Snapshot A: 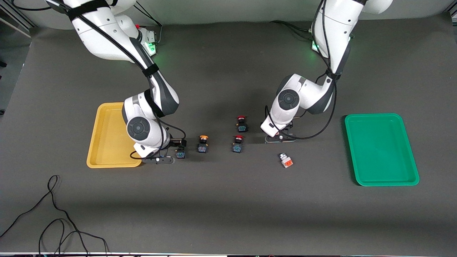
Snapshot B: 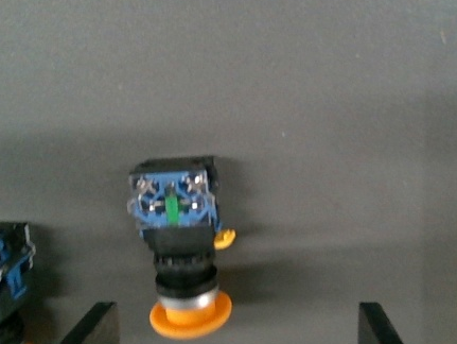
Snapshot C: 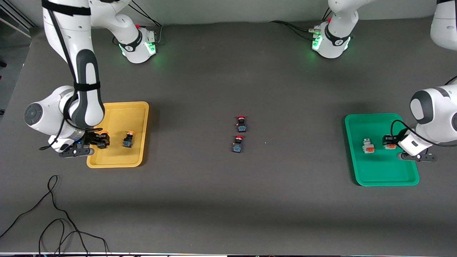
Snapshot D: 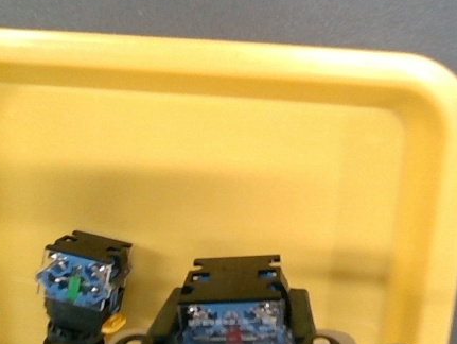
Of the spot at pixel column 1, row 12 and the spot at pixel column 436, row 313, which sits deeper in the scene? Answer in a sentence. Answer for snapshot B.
Checking the spot at pixel column 1, row 12 against the spot at pixel column 436, row 313, the farther from the camera turns out to be the spot at pixel column 436, row 313.
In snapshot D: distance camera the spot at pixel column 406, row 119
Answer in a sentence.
The spot at pixel column 406, row 119 has a depth from the camera of 0.192 m.
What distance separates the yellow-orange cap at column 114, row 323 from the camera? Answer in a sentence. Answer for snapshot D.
Along the camera's viewing axis, the yellow-orange cap at column 114, row 323 is 0.203 m out.
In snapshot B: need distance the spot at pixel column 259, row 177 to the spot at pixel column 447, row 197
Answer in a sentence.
The direct distance between the spot at pixel column 259, row 177 and the spot at pixel column 447, row 197 works out to 0.094 m.
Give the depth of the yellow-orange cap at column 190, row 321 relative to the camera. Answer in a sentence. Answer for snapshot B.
Along the camera's viewing axis, the yellow-orange cap at column 190, row 321 is 0.194 m out.
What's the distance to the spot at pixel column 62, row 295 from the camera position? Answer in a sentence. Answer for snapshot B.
From where the picture was taken, the spot at pixel column 62, row 295 is about 0.226 m away.
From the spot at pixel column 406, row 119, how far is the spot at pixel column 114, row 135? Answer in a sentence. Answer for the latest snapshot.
The distance of the spot at pixel column 406, row 119 from the spot at pixel column 114, row 135 is about 0.146 m.
